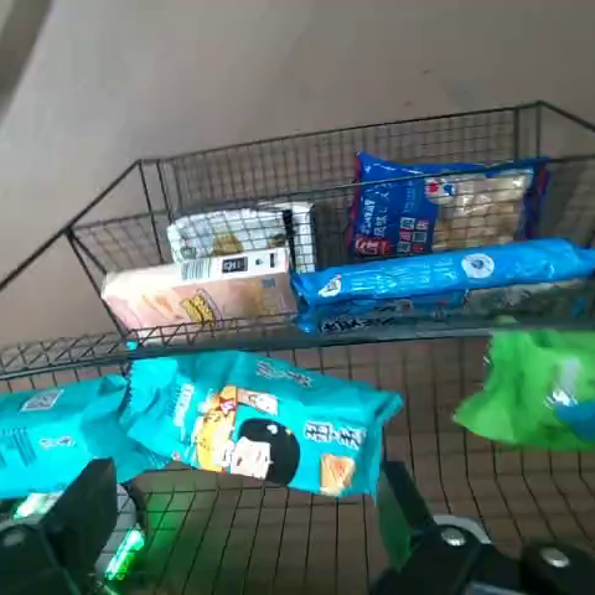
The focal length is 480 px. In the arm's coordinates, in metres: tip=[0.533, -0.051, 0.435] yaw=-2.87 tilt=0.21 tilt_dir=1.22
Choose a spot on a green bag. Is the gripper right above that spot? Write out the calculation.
Green bag: pixel (563, 391)
Going straight down, the gripper lands at: (271, 397)
Offset right in the image ≈ 0.110 m
Offset up in the image ≈ 0.013 m
Image right, in the arm's axes = (cos(yaw), sin(yaw)) = (cos(-2.87), sin(-2.87)) = (-0.963, -0.268)
Image up, in the arm's axes = (-sin(yaw), cos(yaw)) = (0.268, -0.963)
Move = offset right × image right + offset up × image up = 0.110 × (-0.963, -0.268) + 0.013 × (0.268, -0.963) = (-0.102, -0.042) m
New position = tip + move = (0.533, -0.051) + (-0.102, -0.042) = (0.431, -0.093) m
Distance to move = √((-0.102)² + (-0.042)²) = 0.110 m
Lined up (within 0.02 m)? 0.110 ≥ 0.02, so no
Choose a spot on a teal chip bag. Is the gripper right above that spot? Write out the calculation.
Teal chip bag: pixel (223, 412)
Going straight down, the gripper lands at: (271, 397)
Offset right in the image ≈ -0.020 m
Offset up in the image ≈ -0.008 m
Image right, in the arm's axes = (cos(yaw), sin(yaw)) = (cos(-2.87), sin(-2.87)) = (-0.963, -0.268)
Image up, in the arm's axes = (-sin(yaw), cos(yaw)) = (0.268, -0.963)
Move = offset right × image right + offset up × image up = -0.020 × (-0.963, -0.268) + (-0.008) × (0.268, -0.963) = (0.017, 0.013) m
New position = tip + move = (0.533, -0.051) + (0.017, 0.013) = (0.550, -0.038) m
Distance to move = √(0.017² + 0.013²) = 0.021 m
Lined up (within 0.02 m)? 0.021 ≥ 0.02, so no
